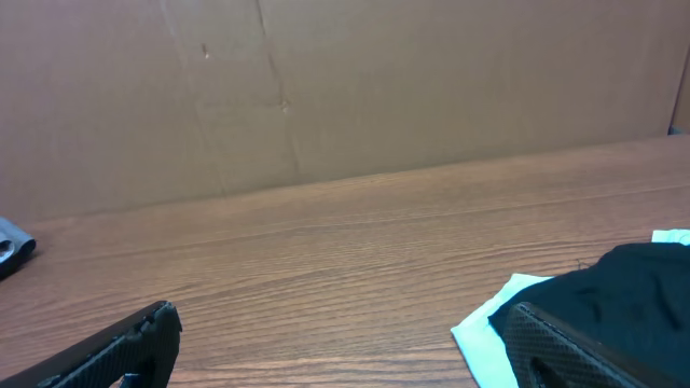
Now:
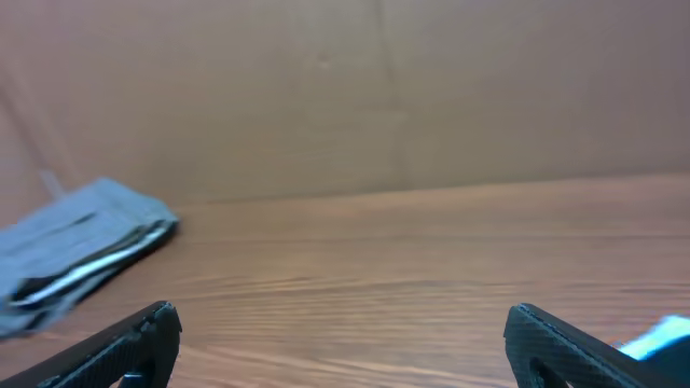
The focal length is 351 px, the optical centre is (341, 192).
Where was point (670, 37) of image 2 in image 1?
[509, 40]
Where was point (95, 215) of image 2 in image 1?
out of view
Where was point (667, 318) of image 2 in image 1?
[512, 276]
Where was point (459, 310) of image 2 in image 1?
[349, 296]
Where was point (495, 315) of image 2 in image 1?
[381, 295]
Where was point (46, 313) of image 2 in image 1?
out of view
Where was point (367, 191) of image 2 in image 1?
[261, 188]
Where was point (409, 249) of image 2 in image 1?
[302, 242]
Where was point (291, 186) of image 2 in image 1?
[178, 189]
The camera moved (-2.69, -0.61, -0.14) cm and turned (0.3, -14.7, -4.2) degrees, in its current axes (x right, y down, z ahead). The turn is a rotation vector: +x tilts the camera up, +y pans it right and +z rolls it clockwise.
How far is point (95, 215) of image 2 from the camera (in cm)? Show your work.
In image 1: out of view, so can't triangulate
Estimated depth ≈ 60.2 cm
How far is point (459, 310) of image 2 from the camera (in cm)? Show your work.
In image 1: (349, 296)
Lens distortion: small
With the camera's turn undone = (349, 296) rotated by (-0.3, 14.7, 4.2) degrees = (433, 306)
Shift in x = 433 - 459 = -26 px
Pixels from centre = 433 - 341 = 92 px
Depth = (focal length * move right - pixels from centre * move ahead) / shift = (351 * (-2.69) - 92 * (-0.14)) / (-26) = (-944.19 - (-12.88)) / (-26) = -931.31 / (-26) = 35.8 cm
